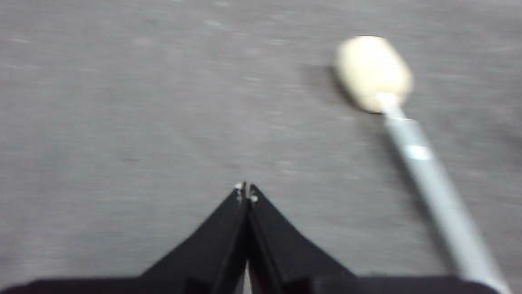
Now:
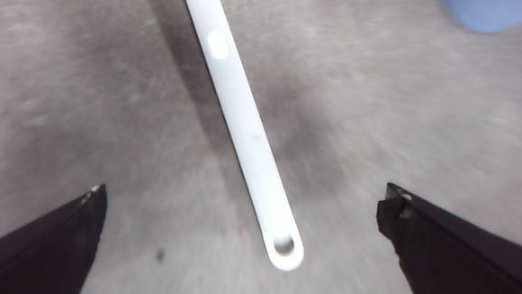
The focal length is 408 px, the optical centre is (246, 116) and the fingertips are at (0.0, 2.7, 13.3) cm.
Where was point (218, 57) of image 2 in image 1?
[419, 158]
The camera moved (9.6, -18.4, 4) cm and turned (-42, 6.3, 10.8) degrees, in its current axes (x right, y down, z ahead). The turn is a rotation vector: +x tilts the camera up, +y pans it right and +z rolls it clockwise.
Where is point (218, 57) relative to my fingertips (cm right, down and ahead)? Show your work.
Same point in image 1: (419, 158)
Lens distortion: small
With the camera's turn undone = (419, 158) rotated by (42, -6.3, -10.8) degrees = (376, -215)
Parallax in y = -215 − 57 = -272 px
Pixels from centre = -215 − 116 = -331 px
Depth = (focal length × move down − pixels from centre × move ahead) / parallax = (408 × (-18.4) − (-331) × 4) / (-272) = (-7507.2 − (-1324)) / (-272) = -6183.2 / (-272) = 22.7 cm
Right of the camera = (x − centre x) × depth / focal length = (218 − 246) × 22.7 / 408 = -1.6 cm
Down from the camera = (y − centre y) × depth / focal length = (57 − 116) × 22.7 / 408 = -3.3 cm
From the fingertips = (right, down, depth) − fingertips = (-1.6, -3.3, 22.7) − (0.0, 2.7, 13.3) = (-1.6, -6.0, 9.4) cm
Would the fingertips close on that exact spot? no
